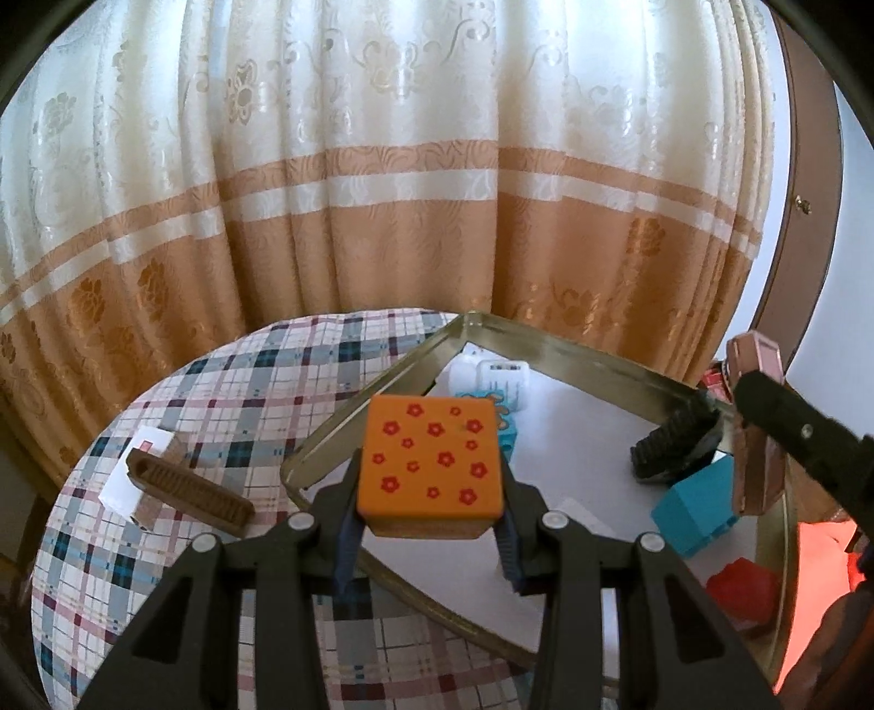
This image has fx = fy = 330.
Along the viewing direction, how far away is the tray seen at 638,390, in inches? About 8.3 in.
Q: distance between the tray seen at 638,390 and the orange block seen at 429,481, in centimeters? About 20.1 cm, straight-line.
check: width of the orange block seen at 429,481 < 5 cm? Yes.
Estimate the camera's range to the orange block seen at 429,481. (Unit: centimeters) Estimated at 8.7 cm.
